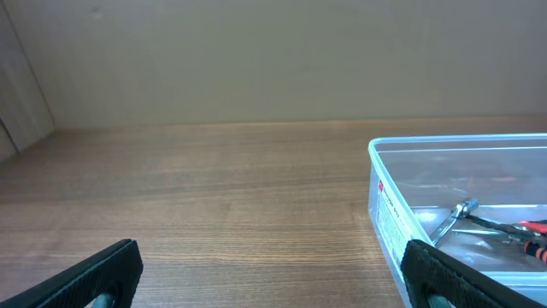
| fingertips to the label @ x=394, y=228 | 19.4 centimeters |
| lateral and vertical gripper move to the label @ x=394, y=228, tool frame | right 11.0 centimeters; down 9.8 centimeters |
